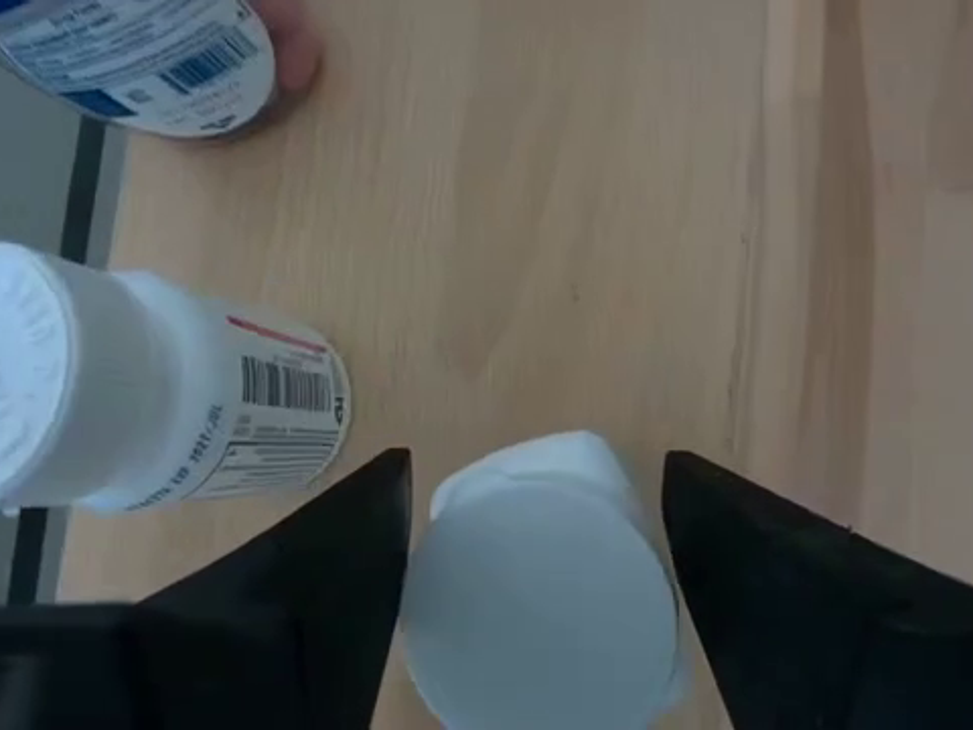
(1) For the longest reach from an image edge to the white-capped white medicine bottle near (82,386), should the arm enter from the left or right edge?
Solution: Right.
(2) If y grows downward from the top of the photo, does the blue-capped bottle near (163,63) have a smaller y than the white-capped white medicine bottle near (82,386)?
Solution: Yes.
(3) If the gripper was sweeping leftward in the camera view to line up with the blue-capped bottle near (163,63) and stopped now, which describes its error, overshot or stopped short?
Solution: Stopped short.
(4) From the camera's view, to sweep the white-capped white medicine bottle near (82,386) away from the gripper, do you sweep to the right?
Solution: No.
